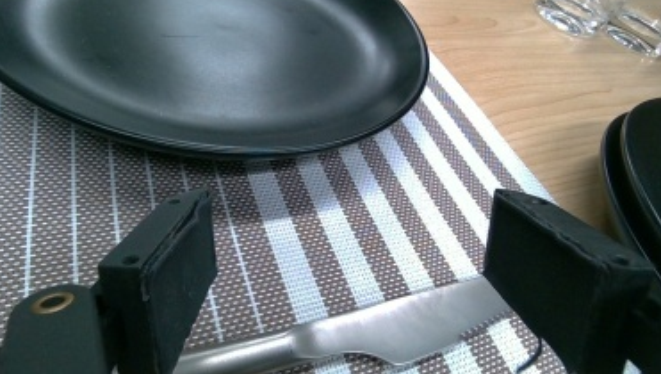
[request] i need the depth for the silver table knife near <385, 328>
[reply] 13.3 centimetres
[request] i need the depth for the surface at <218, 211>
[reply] 14.5 centimetres
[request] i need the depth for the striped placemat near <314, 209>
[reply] 15.8 centimetres
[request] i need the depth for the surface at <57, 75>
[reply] 14.6 centimetres
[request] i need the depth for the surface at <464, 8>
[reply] 33.3 centimetres
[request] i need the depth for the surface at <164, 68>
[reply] 17.6 centimetres
